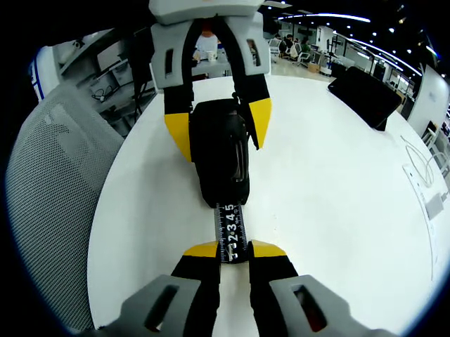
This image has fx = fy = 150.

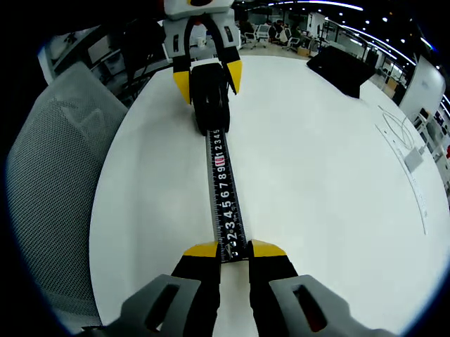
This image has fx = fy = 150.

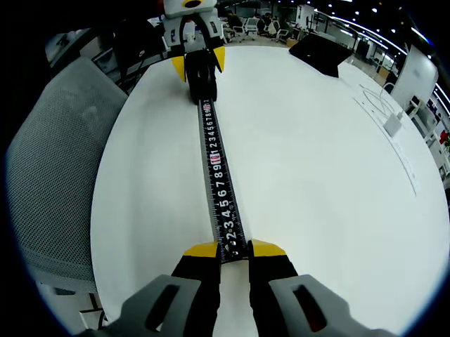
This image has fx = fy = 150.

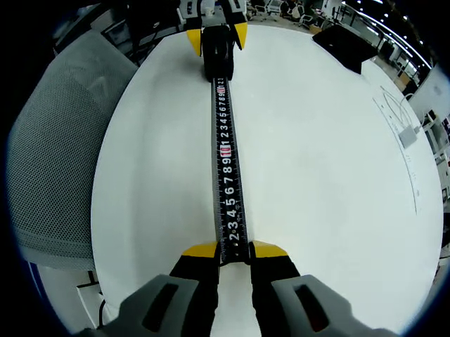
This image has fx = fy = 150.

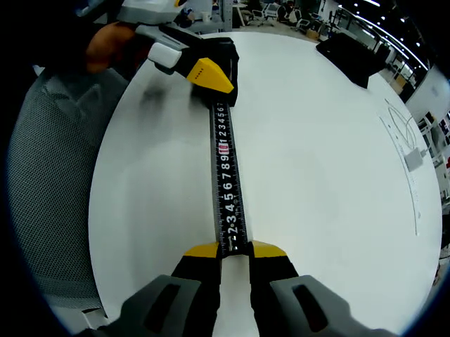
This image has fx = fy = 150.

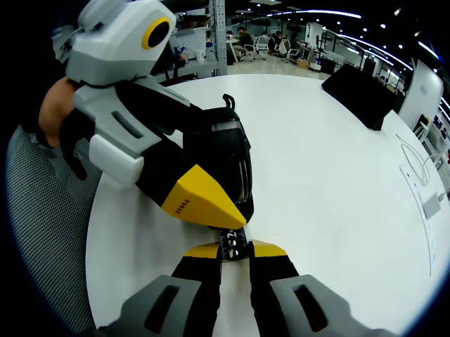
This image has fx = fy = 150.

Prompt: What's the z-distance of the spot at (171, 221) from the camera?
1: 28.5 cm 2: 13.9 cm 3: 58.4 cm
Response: 2

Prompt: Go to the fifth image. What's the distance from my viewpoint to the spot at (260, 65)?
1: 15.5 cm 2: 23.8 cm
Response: 2

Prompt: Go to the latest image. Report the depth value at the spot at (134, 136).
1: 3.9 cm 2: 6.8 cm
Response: 2

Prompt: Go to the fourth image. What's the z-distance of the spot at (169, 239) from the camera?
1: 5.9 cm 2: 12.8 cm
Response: 2

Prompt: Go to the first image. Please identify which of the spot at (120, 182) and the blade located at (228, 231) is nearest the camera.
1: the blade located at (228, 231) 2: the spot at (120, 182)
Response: 1

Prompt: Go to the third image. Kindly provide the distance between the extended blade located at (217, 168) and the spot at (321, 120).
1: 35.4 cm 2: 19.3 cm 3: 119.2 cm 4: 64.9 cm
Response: 2

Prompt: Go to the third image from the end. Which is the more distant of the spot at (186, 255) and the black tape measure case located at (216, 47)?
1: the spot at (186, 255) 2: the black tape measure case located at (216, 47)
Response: 2

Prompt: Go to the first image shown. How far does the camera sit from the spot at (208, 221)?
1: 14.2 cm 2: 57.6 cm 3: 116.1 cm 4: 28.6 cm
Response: 1

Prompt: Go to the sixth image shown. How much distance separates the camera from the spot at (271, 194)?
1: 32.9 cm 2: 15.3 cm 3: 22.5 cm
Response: 2

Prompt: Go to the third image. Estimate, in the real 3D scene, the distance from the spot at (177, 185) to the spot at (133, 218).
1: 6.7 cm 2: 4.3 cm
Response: 1

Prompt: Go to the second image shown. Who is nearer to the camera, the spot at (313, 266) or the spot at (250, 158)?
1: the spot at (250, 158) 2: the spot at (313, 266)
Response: 2

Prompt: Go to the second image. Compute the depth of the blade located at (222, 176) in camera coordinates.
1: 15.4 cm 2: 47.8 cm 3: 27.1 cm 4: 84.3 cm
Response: 1

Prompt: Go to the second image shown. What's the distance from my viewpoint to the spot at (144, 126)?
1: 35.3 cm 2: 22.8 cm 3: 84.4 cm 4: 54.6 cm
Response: 2

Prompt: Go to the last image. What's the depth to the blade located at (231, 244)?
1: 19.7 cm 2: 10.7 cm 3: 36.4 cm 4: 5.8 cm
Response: 2

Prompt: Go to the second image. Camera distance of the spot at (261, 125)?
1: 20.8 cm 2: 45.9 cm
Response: 1

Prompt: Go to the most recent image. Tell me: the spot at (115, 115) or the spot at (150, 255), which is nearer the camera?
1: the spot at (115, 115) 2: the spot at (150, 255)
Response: 1

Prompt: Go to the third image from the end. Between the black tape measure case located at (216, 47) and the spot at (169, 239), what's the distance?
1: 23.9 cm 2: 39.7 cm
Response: 1

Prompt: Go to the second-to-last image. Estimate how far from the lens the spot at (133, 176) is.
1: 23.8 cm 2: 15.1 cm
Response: 2

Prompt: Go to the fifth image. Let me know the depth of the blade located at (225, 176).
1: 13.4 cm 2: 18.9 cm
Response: 1

